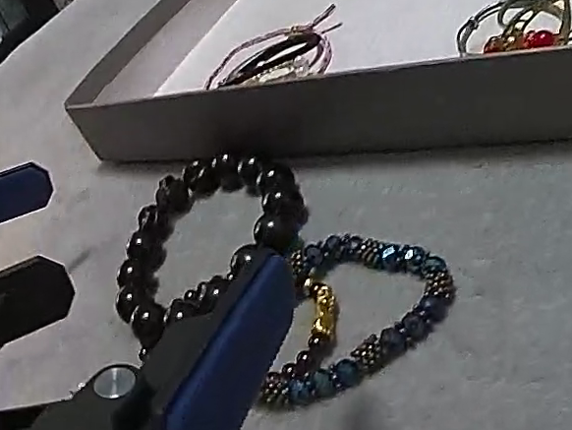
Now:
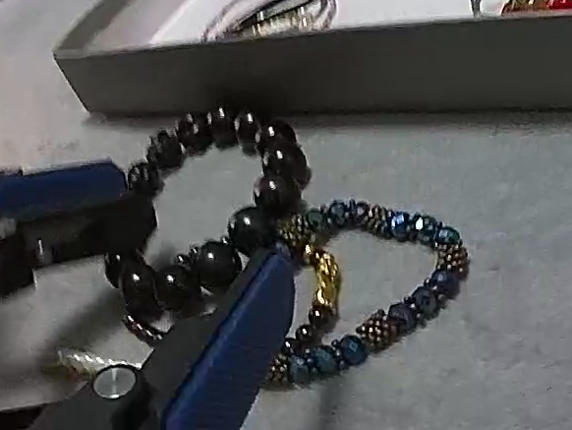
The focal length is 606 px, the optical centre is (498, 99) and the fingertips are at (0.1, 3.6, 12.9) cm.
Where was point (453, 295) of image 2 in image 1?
[440, 319]
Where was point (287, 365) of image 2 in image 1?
[288, 388]
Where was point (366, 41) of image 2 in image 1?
[359, 85]
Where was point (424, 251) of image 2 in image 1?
[413, 280]
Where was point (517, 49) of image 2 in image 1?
[500, 86]
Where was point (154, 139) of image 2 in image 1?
[162, 183]
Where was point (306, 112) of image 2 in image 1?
[304, 154]
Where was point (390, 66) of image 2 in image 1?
[382, 107]
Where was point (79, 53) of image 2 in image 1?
[88, 104]
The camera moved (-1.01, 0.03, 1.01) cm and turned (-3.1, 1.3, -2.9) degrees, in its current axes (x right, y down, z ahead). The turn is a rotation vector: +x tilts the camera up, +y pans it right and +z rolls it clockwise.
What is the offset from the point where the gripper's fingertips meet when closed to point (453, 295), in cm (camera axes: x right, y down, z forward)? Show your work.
Match in image 1: (440, 319)
Lens distortion: small
Corrected for the turn = (440, 319) rotated by (3.1, -1.3, 2.9) degrees = (417, 280)
Disparity in x = 417 - 453 = -36 px
Pixels from centre = 417 - 498 = -81 px
Depth = (focal length * move right - pixels from centre * move ahead) / disparity = (606 * (-1.01) - (-81) * 1.01) / (-36) = (-612.06 - (-81.81)) / (-36) = -530.25 / (-36) = 14.7 cm
Right of the camera = (x - centre x) * depth / focal length = (453 - 498) * 14.7 / 606 = -1.1 cm
Down from the camera = (y - centre y) * depth / focal length = (295 - 99) * 14.7 / 606 = 4.8 cm
From the fingertips = (right, down, depth) - fingertips = (-1.1, 4.8, 14.7) - (0.1, 3.6, 12.9) = (-1.2, 1.2, 1.8) cm
Between the fingers? maybe
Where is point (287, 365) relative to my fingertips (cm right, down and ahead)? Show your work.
Match in image 1: (288, 388)
Lens distortion: too large to triangulate
Depth ≈ 13.1 cm
Right of the camera ≈ -5.1 cm
Down from the camera ≈ 6.5 cm
From the fingertips = (right, down, depth) - fingertips = (-5.1, 6.5, 13.1) - (0.1, 3.6, 12.9) = (-5.2, 2.9, 0.2) cm
Between the fingers? no
